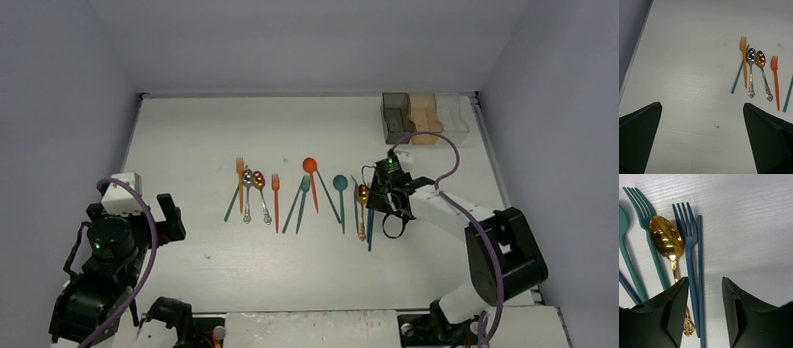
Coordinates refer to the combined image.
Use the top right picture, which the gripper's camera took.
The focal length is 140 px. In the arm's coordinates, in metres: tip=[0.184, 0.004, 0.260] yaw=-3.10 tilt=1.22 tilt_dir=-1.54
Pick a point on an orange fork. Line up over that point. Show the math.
Orange fork: at (744, 54)
Going straight down, the gripper lands at: (700, 126)
Error right in the picture ~ 0.137 m
Error up in the picture ~ 0.230 m
Picture right, in the arm's axes = (cos(yaw), sin(yaw)) = (cos(-3.10), sin(-3.10)) = (-0.999, -0.042)
Picture up, in the arm's axes = (-sin(yaw), cos(yaw)) = (0.042, -0.999)
Move = error right * picture right + error up * picture up = 0.137 * (-0.999, -0.042) + 0.230 * (0.042, -0.999) = (-0.127, -0.236) m
Target = tip + move = (0.184, 0.004) + (-0.127, -0.236) = (0.057, -0.232) m
Length of the move = sqrt((-0.127)**2 + (-0.236)**2) = 0.268 m
Lined up before moving (within 0.02 m)? 0.268 >= 0.02, so no
